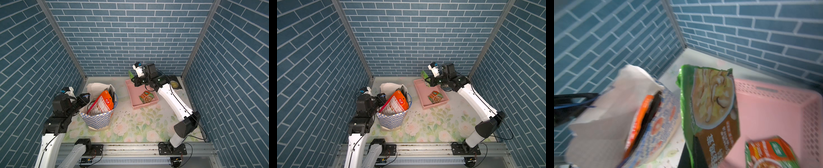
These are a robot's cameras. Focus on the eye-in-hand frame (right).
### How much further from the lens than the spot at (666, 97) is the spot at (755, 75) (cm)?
18.4

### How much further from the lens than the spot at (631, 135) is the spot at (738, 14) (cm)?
10.4

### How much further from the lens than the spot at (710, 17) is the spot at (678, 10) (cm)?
9.9

